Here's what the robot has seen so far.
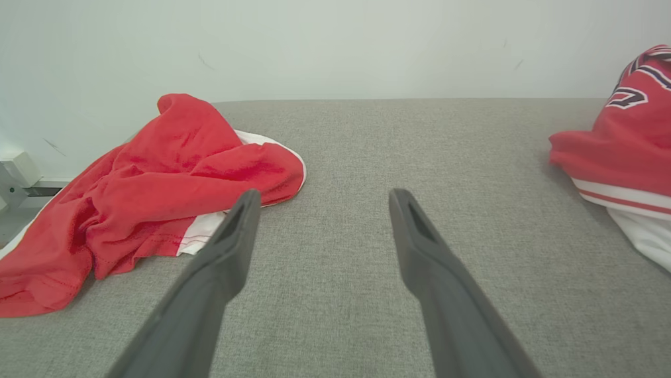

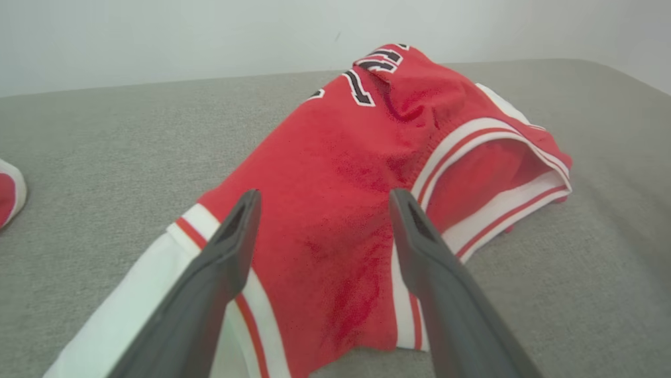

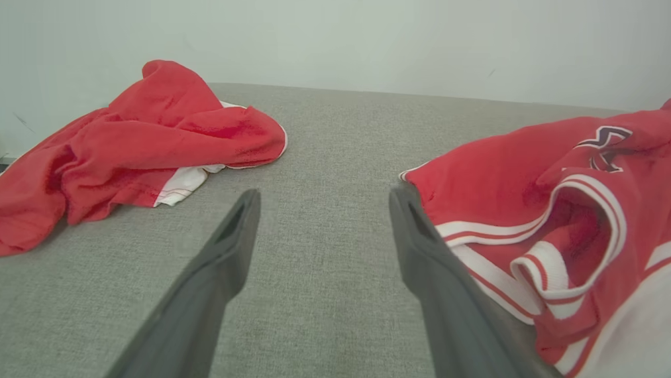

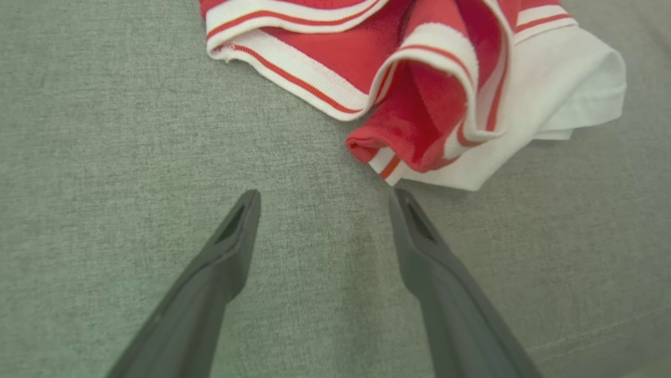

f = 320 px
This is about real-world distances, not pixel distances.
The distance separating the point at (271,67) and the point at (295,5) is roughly 0.038 m.
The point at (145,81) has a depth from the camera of 0.139 m.
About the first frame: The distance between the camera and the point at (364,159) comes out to 0.326 m.
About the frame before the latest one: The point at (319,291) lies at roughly 0.202 m from the camera.
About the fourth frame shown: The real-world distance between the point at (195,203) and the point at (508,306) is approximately 0.133 m.
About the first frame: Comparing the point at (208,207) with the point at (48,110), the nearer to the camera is the point at (208,207).
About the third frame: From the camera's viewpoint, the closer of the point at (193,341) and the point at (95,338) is the point at (193,341).
